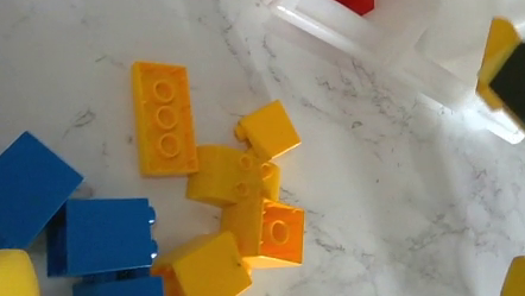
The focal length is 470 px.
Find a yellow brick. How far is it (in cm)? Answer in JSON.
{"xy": [267, 228], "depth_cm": 25.1}
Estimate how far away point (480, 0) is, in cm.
46.3
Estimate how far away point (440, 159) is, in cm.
45.9
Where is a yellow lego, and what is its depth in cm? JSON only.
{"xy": [159, 86], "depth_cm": 26.6}
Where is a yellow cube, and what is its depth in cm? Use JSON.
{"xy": [267, 128], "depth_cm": 29.5}
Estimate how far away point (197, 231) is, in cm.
26.9
